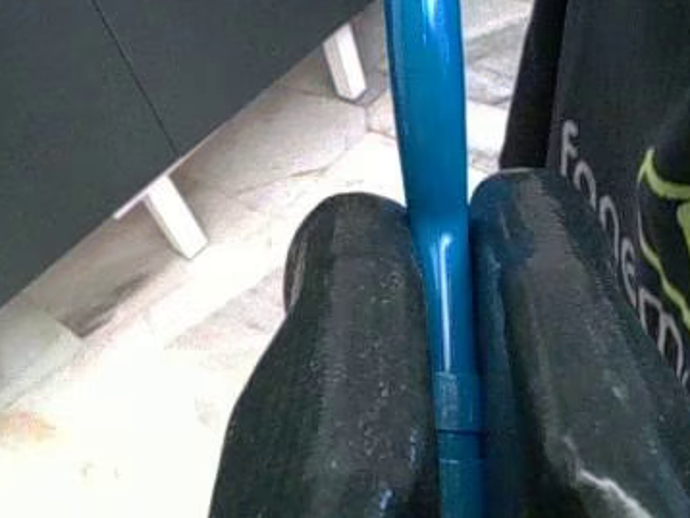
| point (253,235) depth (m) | 1.111 |
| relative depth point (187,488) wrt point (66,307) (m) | -0.217 |
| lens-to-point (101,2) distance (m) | 0.780 |
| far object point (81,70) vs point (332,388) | point (81,70) |
